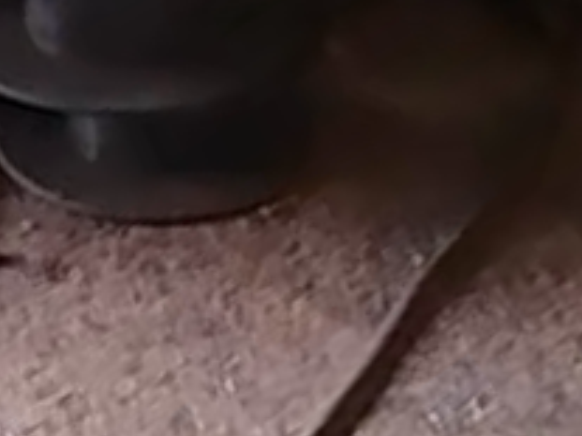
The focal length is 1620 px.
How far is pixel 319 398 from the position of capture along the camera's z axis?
106.7cm

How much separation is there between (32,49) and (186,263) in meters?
0.21

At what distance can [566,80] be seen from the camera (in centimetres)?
150.0

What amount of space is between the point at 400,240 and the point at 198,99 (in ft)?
0.64

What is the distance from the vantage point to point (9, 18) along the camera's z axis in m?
1.23

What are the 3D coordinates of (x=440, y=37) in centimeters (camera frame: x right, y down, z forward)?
(14.4, -17.4, 156.4)

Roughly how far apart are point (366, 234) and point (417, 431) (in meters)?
0.23

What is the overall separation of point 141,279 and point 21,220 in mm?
115

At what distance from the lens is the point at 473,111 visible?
149.6cm

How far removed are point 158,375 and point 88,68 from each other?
283 mm

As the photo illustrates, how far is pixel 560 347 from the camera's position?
44.32 inches

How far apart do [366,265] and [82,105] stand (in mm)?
255

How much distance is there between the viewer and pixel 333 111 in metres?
1.35

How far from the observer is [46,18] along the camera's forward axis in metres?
1.23

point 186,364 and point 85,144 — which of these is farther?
point 85,144

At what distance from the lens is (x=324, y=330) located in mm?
1130

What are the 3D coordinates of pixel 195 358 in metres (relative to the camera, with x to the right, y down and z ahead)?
(-0.065, 0.095, 1.099)

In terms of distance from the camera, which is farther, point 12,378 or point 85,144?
point 85,144

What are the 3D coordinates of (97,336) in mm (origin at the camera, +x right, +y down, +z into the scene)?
(-133, 81, 1111)

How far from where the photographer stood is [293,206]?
126.1 centimetres

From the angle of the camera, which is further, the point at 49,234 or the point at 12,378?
the point at 49,234
